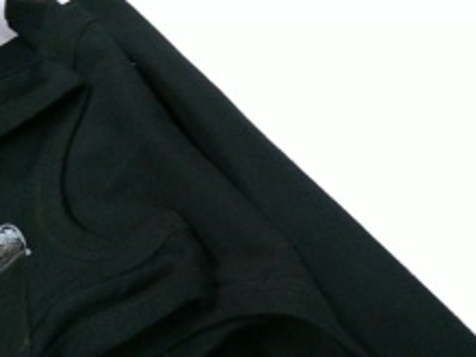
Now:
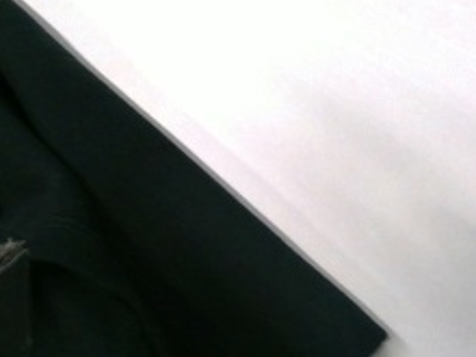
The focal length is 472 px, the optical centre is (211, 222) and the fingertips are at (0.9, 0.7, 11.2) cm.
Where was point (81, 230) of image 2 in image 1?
[307, 290]
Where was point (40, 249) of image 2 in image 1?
[278, 303]
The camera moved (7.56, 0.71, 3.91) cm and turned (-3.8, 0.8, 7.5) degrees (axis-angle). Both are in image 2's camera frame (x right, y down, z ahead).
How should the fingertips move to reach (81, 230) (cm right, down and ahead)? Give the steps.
Match in image 1: (307, 290)
Lens distortion: small
Without the rotation = (307, 290) rotated by (3.8, -0.8, -7.5) degrees = (306, 246)
Shift in x = 306 - 81 = 225 px
Pixels from centre = 306 - 211 = 95 px
Depth = (focal length * move right - pixels from centre * move ahead) / shift = (472 * 7.56 - 95 * 3.91) / 225 = (3568.32 - 371.45) / 225 = 3196.87 / 225 = 14.2 cm
Right of the camera = (x - centre x) * depth / focal length = (81 - 211) * 14.2 / 472 = -3.9 cm
Down from the camera = (y - centre y) * depth / focal length = (230 - 222) * 14.2 / 472 = 0.2 cm
From the fingertips = (right, down, depth) - fingertips = (-3.9, 0.2, 14.2) - (0.9, 0.7, 11.2) = (-4.8, -0.5, 3.0) cm
Would the fingertips close on that exact spot? no
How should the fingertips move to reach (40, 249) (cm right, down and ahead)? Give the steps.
Match in image 1: (278, 303)
Lens distortion: small
Without the rotation = (278, 303) rotated by (3.8, -0.8, -7.5) degrees = (279, 262)
Shift in x = 279 - 40 = 239 px
Pixels from centre = 279 - 211 = 68 px
Depth = (focal length * move right - pixels from centre * move ahead) / shift = (472 * 7.56 - 68 * 3.91) / 239 = (3568.32 - 265.88) / 239 = 3302.44 / 239 = 13.8 cm
Right of the camera = (x - centre x) * depth / focal length = (40 - 211) * 13.8 / 472 = -5.0 cm
Down from the camera = (y - centre y) * depth / focal length = (249 - 222) * 13.8 / 472 = 0.8 cm
From the fingertips = (right, down, depth) - fingertips = (-5.0, 0.8, 13.8) - (0.9, 0.7, 11.2) = (-5.9, 0.1, 2.6) cm
Would the fingertips close on that exact spot? no
